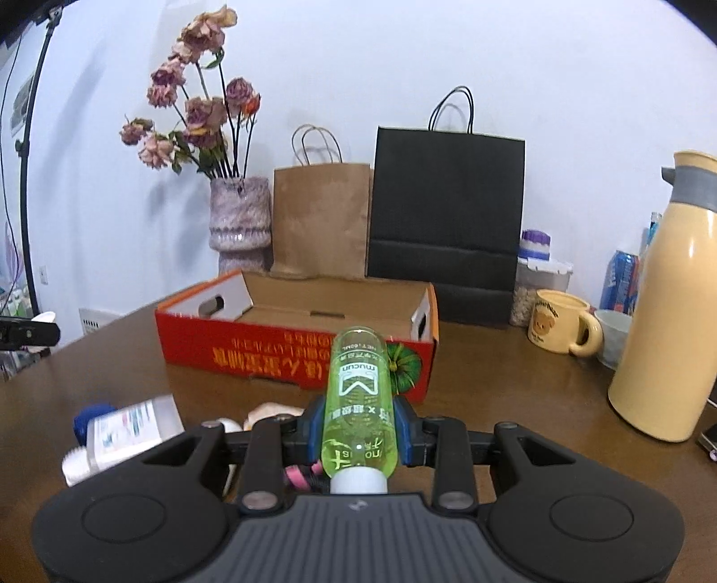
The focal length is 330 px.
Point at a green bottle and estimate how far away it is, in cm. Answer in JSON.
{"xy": [359, 454], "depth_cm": 10.3}
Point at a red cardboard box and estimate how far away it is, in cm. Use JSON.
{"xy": [245, 324], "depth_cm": 32.6}
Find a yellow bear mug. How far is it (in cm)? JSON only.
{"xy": [561, 318], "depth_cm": 43.5}
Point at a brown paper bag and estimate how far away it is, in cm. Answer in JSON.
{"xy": [319, 229], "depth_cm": 61.2}
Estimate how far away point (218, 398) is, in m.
0.316
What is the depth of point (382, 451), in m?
0.106
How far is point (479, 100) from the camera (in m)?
0.515
